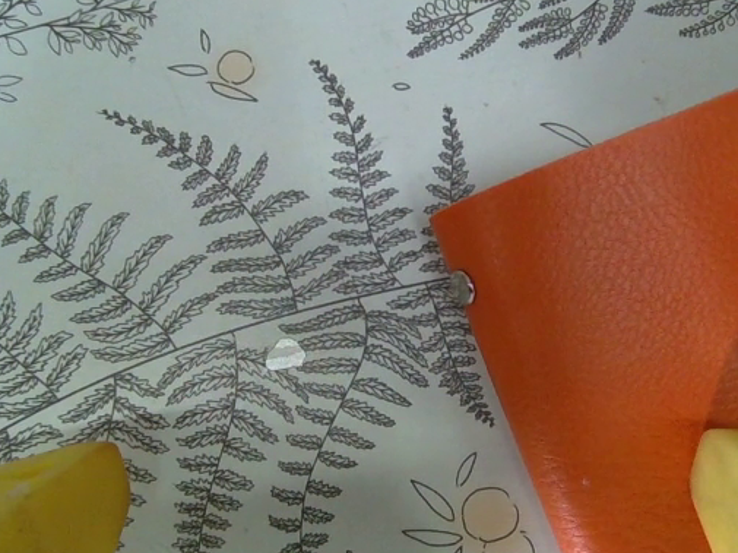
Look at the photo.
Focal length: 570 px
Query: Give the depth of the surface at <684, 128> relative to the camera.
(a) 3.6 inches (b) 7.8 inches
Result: a
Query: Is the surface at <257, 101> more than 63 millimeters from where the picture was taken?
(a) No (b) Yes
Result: b
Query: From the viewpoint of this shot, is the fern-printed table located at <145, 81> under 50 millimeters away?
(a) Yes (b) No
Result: b
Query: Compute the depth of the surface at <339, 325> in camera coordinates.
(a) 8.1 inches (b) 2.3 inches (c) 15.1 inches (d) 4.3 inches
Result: d
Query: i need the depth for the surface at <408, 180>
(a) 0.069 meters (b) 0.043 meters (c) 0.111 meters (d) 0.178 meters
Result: c
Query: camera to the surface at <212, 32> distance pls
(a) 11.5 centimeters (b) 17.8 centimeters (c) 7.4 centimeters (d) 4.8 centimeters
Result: a
